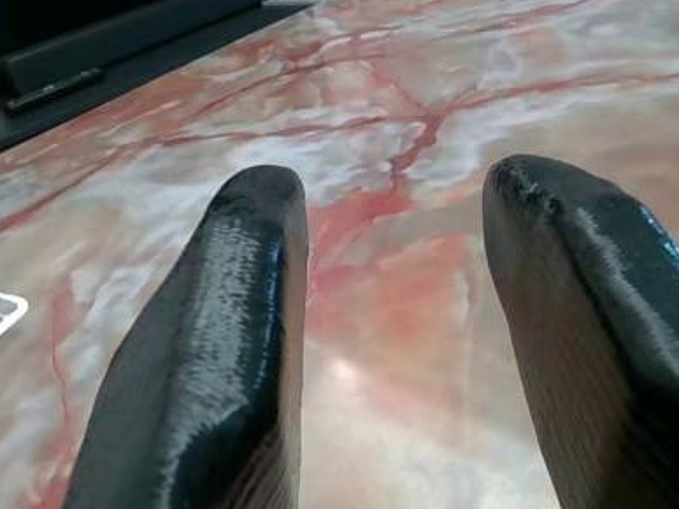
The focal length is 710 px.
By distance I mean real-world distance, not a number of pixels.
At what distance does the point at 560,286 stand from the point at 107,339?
263 mm

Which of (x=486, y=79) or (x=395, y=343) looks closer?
(x=395, y=343)

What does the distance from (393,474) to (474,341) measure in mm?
64

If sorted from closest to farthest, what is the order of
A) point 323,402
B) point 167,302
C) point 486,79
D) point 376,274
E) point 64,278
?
point 167,302, point 323,402, point 376,274, point 64,278, point 486,79

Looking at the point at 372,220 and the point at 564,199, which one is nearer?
the point at 564,199

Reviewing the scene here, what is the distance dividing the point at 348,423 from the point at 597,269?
176 millimetres

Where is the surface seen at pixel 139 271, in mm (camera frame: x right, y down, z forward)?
(-98, 8, 348)

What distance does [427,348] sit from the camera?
0.840 feet

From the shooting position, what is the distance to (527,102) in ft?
1.40

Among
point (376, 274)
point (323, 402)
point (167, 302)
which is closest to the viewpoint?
point (167, 302)

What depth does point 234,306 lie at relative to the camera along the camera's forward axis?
0.06 meters

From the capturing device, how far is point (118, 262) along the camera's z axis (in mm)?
363

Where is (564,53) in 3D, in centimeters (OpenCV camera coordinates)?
(15.4, -13.8, 48.8)

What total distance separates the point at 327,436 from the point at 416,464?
1.28 inches

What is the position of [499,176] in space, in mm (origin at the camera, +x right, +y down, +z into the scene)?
(20, -10, 91)

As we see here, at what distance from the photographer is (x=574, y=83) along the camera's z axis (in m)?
0.44

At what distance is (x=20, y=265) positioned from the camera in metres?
0.39

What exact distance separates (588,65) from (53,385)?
0.37 metres

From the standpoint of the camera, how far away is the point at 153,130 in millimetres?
541

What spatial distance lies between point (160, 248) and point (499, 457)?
219mm

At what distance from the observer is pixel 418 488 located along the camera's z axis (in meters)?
0.20

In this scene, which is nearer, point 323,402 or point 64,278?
point 323,402

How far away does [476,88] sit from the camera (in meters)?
0.46
